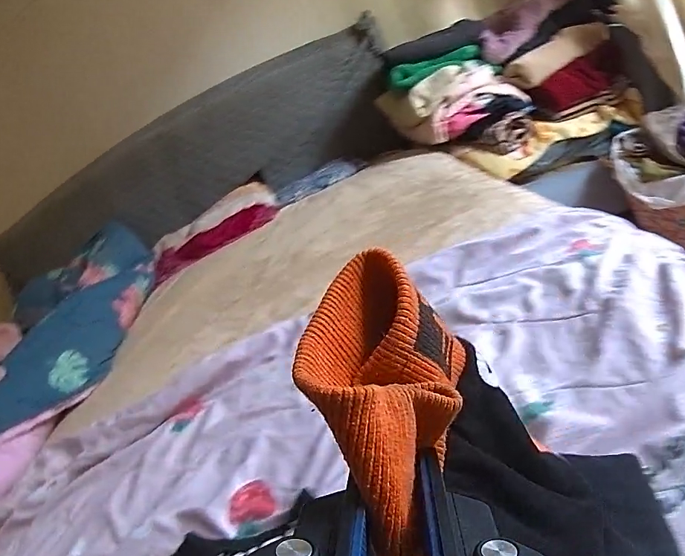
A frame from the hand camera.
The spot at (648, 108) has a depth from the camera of 1.31 m.
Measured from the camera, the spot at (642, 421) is 0.28 m away.
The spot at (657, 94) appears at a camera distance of 1.27 m.
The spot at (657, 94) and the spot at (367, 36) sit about 1.21 m from each other.
